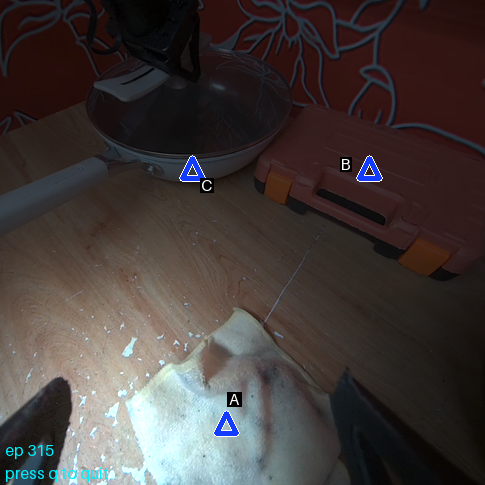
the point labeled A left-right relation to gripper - Right
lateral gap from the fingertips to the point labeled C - 17 mm to the left
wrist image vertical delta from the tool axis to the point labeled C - 5 mm up
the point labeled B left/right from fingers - 220 mm to the right
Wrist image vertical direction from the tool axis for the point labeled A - Down
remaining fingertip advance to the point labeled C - 285 mm
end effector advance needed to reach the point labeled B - 303 mm
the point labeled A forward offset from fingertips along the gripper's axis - 78 mm
